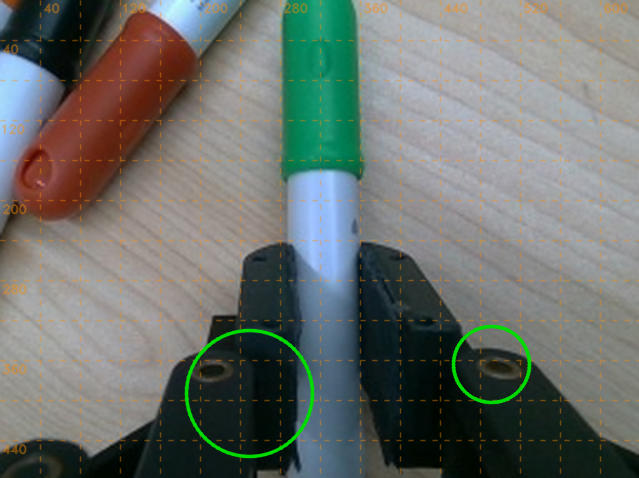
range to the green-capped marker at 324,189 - 8.7 cm
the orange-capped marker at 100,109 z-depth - 10.0 cm
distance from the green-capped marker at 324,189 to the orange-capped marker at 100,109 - 5.0 cm
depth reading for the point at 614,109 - 12.3 cm
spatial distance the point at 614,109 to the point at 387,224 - 5.9 cm
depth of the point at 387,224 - 11.6 cm
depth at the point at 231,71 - 11.8 cm
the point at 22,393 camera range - 10.4 cm
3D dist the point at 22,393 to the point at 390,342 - 8.2 cm
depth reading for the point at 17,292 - 10.7 cm
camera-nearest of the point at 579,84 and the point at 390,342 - The point at 390,342
